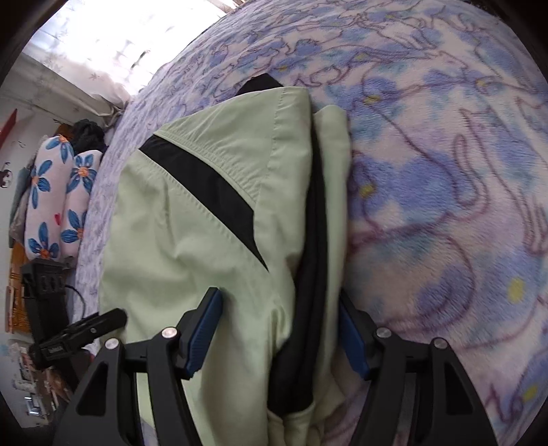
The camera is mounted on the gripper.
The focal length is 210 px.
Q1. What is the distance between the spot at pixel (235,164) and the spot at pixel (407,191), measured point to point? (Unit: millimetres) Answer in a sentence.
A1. The distance separating the spot at pixel (235,164) and the spot at pixel (407,191) is roughly 104 millimetres.

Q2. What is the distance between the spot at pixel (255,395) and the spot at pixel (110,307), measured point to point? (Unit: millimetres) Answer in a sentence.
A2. The distance separating the spot at pixel (255,395) and the spot at pixel (110,307) is roughly 180 millimetres.

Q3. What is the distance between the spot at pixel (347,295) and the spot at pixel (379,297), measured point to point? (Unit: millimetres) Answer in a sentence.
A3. The distance separating the spot at pixel (347,295) and the spot at pixel (379,297) is roughly 17 millimetres.

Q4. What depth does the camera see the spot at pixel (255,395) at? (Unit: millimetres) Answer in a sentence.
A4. The spot at pixel (255,395) is at a depth of 76 millimetres.

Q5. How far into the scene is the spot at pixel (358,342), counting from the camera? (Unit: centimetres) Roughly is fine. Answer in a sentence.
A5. Seen from the camera, the spot at pixel (358,342) lies at a depth of 7 centimetres.

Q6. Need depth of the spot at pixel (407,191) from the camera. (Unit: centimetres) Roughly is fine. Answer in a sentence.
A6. The camera is separated from the spot at pixel (407,191) by 10 centimetres.

